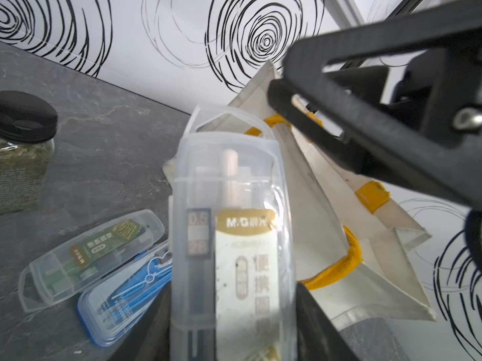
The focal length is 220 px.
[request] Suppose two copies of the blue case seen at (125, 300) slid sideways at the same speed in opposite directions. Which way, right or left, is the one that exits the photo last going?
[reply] Right
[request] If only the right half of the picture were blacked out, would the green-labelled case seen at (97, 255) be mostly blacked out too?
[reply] No
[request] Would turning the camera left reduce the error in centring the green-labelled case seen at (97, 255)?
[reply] Yes
